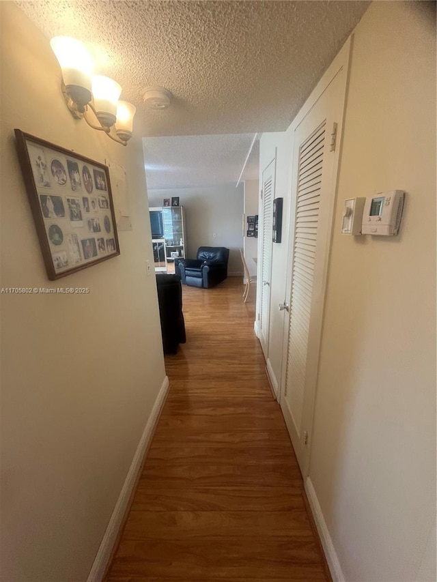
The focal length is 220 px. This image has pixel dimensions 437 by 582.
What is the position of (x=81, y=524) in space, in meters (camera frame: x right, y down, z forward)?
(-0.56, 0.96, 0.90)

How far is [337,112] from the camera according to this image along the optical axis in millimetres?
878

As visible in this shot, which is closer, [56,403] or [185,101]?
[56,403]

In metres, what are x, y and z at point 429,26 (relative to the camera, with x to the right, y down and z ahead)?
(0.47, -0.59, 0.49)

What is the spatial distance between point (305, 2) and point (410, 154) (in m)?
0.59

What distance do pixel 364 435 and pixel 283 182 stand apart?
166 cm

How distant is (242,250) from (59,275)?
578 centimetres

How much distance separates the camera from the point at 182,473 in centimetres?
143

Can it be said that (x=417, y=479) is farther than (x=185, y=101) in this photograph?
No

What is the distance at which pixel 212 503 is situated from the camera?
1280 mm

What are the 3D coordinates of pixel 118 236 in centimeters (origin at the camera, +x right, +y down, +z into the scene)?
(-57, -31, 125)

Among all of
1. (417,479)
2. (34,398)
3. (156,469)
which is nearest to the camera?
(417,479)

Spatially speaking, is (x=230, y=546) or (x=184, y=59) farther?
(x=230, y=546)

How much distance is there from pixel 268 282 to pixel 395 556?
1.93 metres

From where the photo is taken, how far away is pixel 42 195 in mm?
707

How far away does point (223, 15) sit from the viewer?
701mm

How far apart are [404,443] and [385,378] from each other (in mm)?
159

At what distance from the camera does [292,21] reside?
72 centimetres

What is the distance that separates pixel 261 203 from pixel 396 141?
7.08 ft

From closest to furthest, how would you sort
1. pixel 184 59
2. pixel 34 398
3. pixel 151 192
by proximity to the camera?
pixel 34 398 < pixel 184 59 < pixel 151 192

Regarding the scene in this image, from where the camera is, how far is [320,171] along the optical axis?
1.06 m

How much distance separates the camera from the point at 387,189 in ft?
2.04

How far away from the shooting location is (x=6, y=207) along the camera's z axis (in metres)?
0.61
